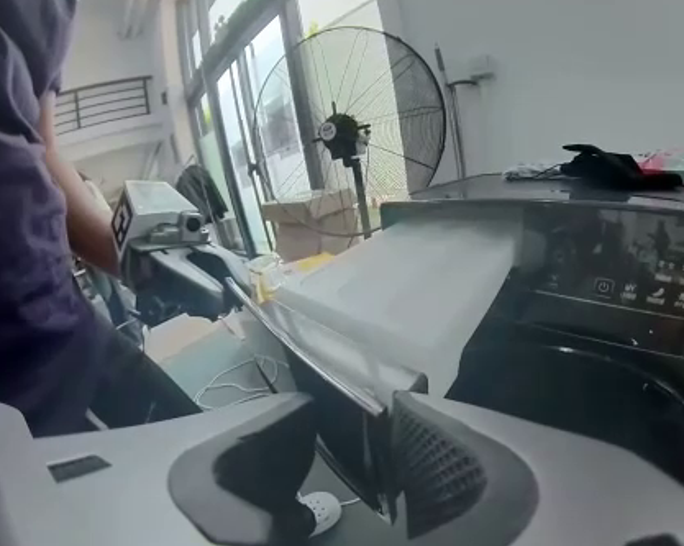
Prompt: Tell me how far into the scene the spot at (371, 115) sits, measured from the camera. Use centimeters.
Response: 115.0 centimeters

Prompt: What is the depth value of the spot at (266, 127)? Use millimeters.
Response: 2193 millimeters

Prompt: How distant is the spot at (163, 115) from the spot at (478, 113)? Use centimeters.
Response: 456.9 centimeters

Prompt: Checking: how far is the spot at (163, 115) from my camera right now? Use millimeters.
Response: 3119 millimeters

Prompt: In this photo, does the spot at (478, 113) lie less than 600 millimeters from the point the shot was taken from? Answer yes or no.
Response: no

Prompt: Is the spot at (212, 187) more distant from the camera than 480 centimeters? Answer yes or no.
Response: no

